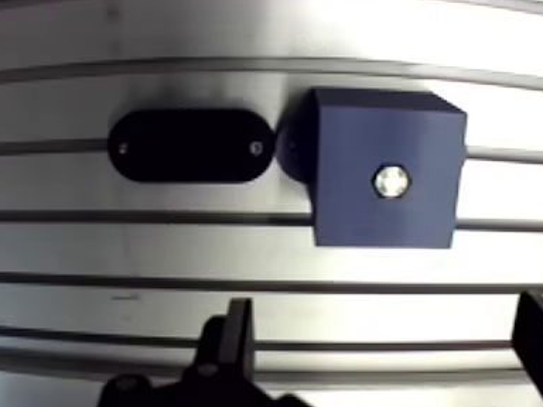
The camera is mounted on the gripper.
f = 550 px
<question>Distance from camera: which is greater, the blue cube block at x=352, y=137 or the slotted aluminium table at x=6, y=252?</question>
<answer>the slotted aluminium table</answer>
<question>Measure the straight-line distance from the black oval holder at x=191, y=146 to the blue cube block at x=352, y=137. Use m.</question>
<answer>0.107 m</answer>
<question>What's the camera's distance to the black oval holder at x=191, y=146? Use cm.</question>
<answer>31.7 cm</answer>
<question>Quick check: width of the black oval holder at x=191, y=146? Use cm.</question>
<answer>4.6 cm</answer>
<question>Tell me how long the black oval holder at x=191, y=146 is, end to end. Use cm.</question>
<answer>10.4 cm</answer>
